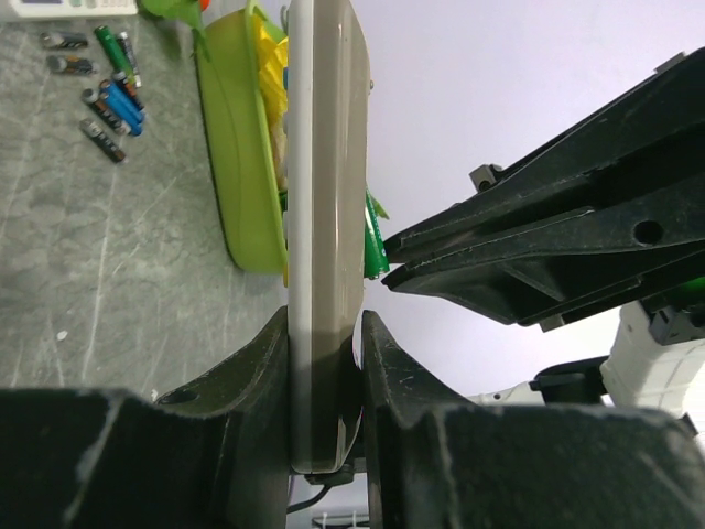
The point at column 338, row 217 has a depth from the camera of 11.0 cm.
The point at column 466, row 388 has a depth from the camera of 78.2 cm.
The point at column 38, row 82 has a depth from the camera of 26.1 cm.
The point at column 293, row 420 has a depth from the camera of 9.6 cm.
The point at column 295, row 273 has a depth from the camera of 11.1 cm.
